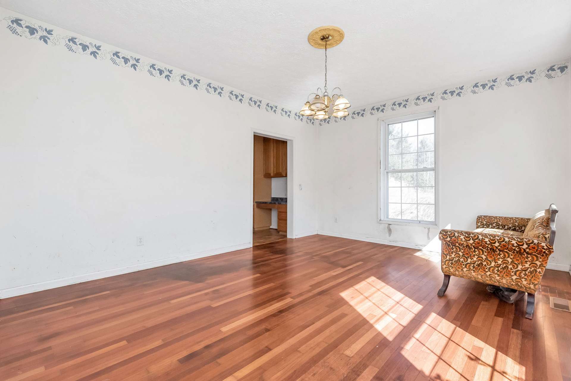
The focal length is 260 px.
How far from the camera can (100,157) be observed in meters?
3.21

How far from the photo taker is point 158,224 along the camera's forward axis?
372cm

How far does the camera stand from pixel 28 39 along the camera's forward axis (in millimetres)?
2773

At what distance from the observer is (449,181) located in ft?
14.7

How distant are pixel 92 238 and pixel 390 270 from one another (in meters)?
3.75

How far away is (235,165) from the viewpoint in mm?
4672

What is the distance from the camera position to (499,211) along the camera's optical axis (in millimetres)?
4016

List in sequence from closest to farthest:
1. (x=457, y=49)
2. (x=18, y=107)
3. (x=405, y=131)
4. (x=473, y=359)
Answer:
1. (x=473, y=359)
2. (x=18, y=107)
3. (x=457, y=49)
4. (x=405, y=131)

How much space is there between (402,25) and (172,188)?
11.6ft

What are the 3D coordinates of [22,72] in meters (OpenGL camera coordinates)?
(-2.74, 1.23, -2.74)

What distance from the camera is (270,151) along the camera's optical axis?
6969 mm

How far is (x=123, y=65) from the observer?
11.2ft

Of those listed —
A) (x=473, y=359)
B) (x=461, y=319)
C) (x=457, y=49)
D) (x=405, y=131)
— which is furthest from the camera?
(x=405, y=131)

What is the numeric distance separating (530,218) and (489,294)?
1.71 meters

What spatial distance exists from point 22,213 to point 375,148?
536 cm

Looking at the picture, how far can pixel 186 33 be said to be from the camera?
3010 mm

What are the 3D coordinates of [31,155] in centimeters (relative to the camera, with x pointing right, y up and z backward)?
(-268, 37, -278)

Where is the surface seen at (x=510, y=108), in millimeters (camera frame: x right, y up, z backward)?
(3377, 1228, -3949)

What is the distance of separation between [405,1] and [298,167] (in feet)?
12.4

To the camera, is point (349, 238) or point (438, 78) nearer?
point (438, 78)

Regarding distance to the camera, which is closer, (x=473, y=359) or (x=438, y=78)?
(x=473, y=359)

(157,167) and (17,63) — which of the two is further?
(157,167)

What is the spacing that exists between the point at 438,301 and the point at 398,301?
1.28 ft
